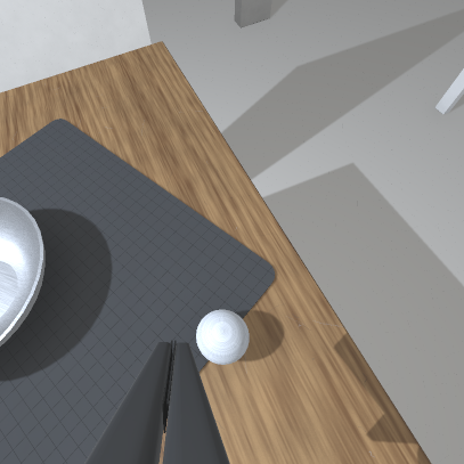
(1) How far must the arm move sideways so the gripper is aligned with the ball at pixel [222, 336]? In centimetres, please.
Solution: I'd say 2.9 centimetres to the right.
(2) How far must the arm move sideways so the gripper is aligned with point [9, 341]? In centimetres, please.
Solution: I'd say 16.7 centimetres to the left.
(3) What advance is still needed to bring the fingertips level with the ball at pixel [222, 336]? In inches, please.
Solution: Roughly 2.5 inches ahead of the tips.
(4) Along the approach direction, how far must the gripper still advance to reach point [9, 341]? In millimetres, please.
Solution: 104 millimetres or so.
